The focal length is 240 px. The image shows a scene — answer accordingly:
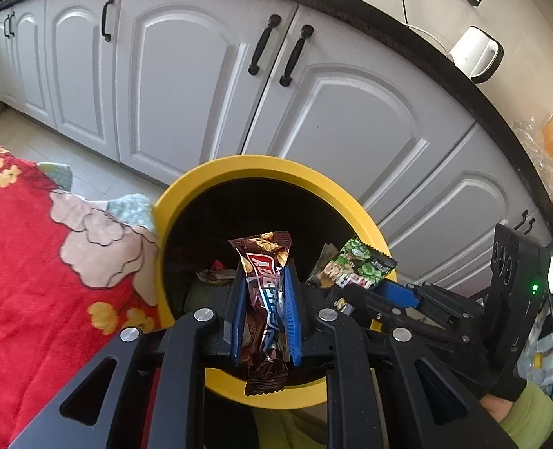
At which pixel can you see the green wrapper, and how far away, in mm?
[361,265], 200 mm

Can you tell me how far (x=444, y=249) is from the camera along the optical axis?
0.598m

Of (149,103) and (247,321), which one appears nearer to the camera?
(247,321)

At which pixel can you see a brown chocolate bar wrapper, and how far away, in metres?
[265,300], 0.100 metres

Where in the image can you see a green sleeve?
(526, 426)

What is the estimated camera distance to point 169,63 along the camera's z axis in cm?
39.1

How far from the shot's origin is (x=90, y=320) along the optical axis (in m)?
0.089

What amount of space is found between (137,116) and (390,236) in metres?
0.759

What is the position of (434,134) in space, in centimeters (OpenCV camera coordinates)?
(31.4, -17.1, 37.8)

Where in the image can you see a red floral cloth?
(8,277)

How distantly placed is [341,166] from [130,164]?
63.6 cm

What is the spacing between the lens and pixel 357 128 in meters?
0.424

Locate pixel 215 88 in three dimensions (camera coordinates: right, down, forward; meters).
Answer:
(-0.122, -0.278, 0.426)

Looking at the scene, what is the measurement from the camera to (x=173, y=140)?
1.818ft

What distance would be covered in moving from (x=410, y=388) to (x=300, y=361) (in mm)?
34

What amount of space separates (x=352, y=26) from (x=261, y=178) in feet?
0.986

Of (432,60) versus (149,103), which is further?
(149,103)

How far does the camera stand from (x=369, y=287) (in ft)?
0.616

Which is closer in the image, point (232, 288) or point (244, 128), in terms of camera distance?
point (232, 288)

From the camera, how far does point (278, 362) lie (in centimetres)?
8.6

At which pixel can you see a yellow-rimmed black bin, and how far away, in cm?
(263, 163), 28.2 cm

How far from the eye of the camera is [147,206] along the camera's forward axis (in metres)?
0.176

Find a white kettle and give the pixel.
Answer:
(477, 54)
